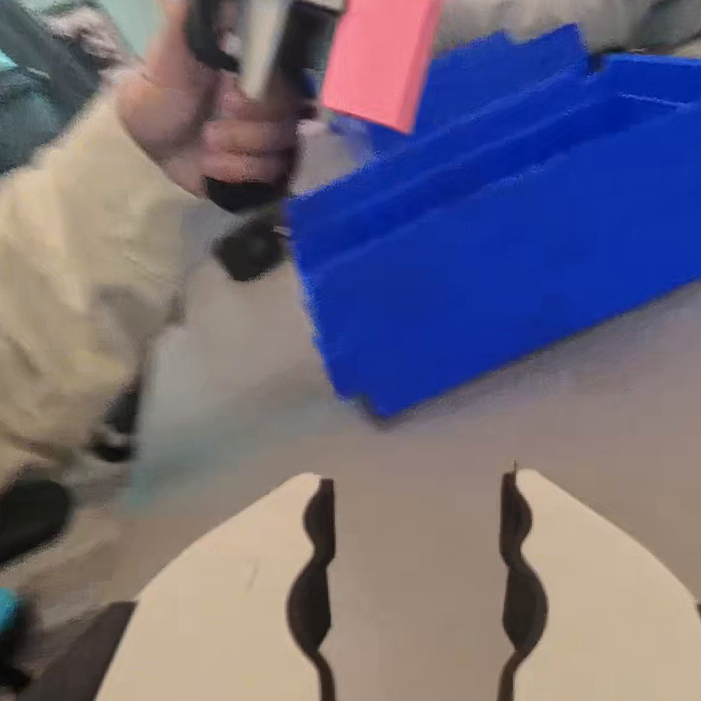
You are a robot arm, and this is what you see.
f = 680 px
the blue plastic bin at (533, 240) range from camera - 0.404 m
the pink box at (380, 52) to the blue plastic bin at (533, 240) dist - 0.133 m
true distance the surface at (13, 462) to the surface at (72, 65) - 1.580 m
